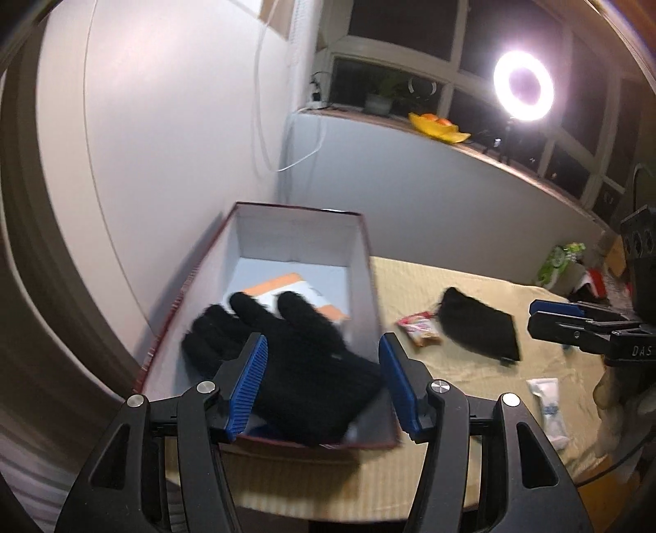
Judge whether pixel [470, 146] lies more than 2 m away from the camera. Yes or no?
No.
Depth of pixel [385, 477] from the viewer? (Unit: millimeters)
That's 180 mm.
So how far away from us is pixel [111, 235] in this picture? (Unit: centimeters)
Approximately 13.0 cm.
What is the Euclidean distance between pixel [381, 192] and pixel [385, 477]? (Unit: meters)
Around 0.708 m.
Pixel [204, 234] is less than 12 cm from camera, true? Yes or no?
No.
